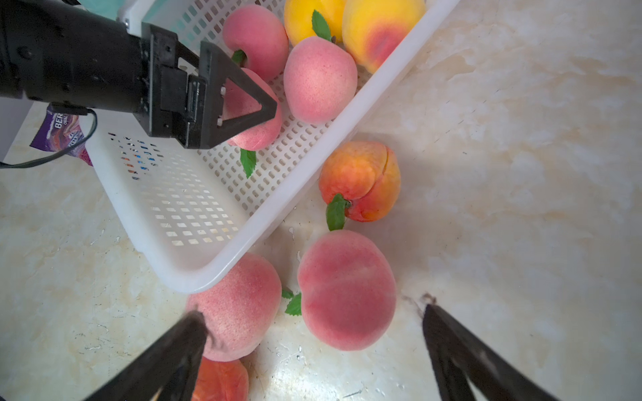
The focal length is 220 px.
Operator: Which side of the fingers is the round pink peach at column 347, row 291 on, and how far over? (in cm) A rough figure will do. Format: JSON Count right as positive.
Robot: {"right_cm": 2}
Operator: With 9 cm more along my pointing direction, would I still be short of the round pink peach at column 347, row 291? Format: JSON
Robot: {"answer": false}
